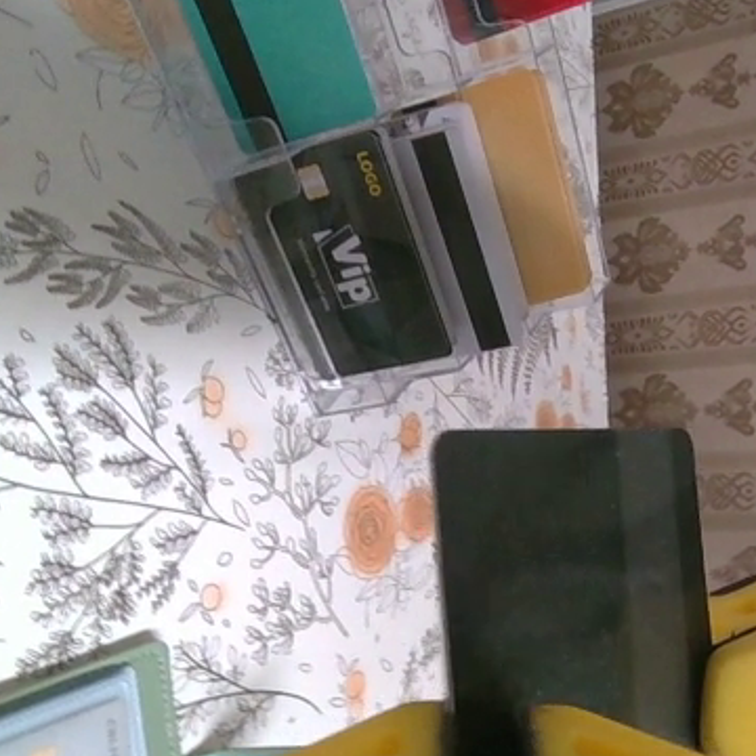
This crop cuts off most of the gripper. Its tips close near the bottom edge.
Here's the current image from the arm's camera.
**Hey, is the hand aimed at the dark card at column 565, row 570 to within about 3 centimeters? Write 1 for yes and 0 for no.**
1

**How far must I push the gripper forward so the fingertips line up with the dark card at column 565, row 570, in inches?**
0.6 inches from the fingertips.

